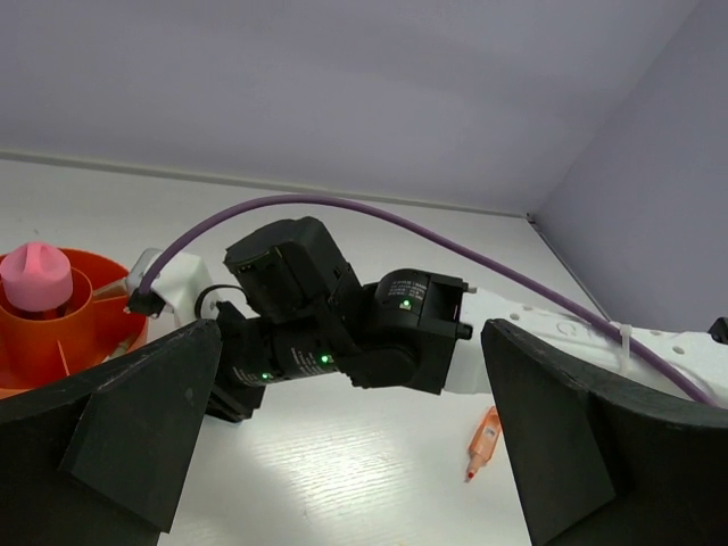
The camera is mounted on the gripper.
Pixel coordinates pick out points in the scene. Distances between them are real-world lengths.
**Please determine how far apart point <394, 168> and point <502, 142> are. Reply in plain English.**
Approximately 23.0 centimeters.

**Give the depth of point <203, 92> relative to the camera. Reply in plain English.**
65.1 centimeters, roughly.

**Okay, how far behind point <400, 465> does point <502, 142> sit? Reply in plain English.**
41.1 centimeters more distance.

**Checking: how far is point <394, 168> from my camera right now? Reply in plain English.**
86.0 centimeters from the camera.

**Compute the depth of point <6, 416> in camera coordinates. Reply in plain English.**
The camera is 6.9 centimeters from point <6, 416>.

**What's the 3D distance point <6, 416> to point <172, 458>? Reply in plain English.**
roughly 5.3 centimeters

